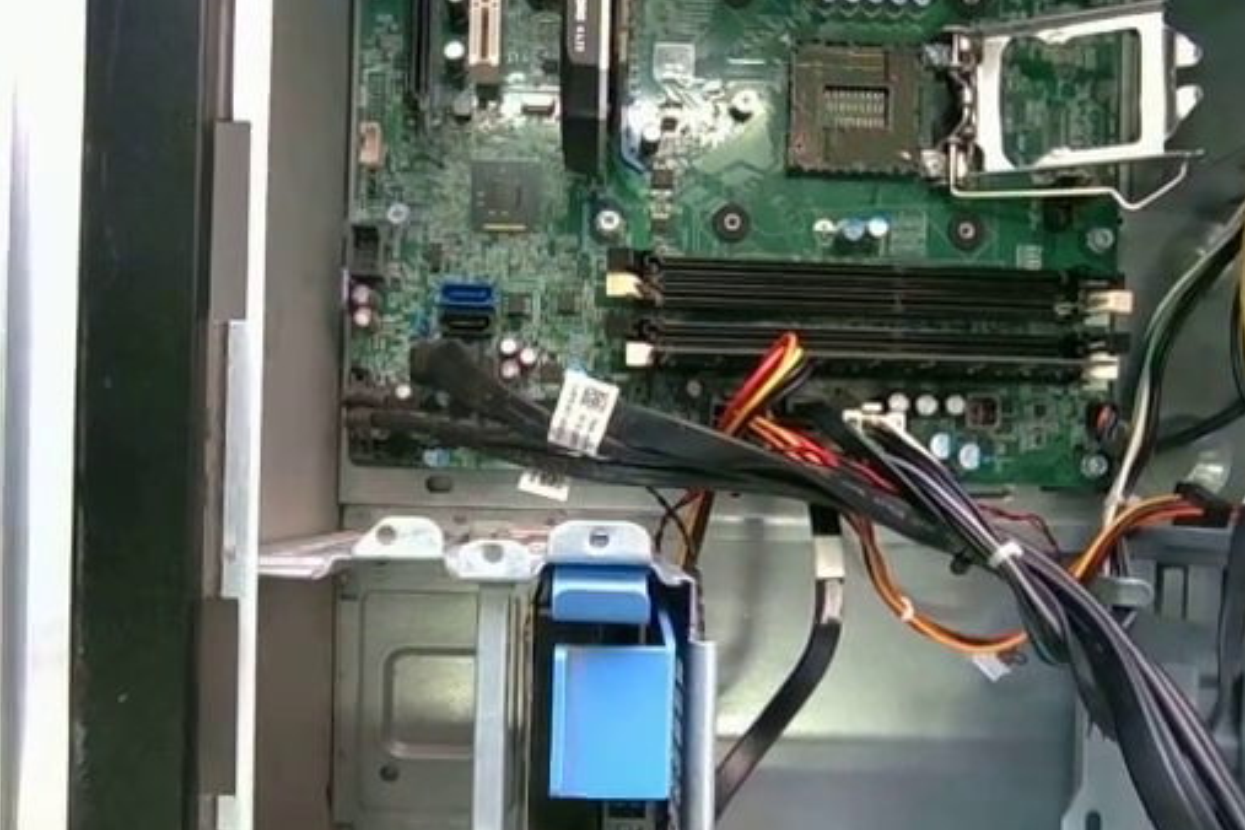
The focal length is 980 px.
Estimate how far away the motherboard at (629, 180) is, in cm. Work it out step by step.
Real size ≈ 22.2 cm
Endpoints: (355, 173), (1069, 192)
Size in the image = √((1069 - 355)² + (192 - 173)²) = 714 px
Depth = focal length · real size / size in the image = 980 · 22.2 / 714 = 30.5 cm
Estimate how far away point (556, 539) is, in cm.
16.7
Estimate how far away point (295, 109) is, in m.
0.249
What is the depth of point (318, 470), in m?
0.283
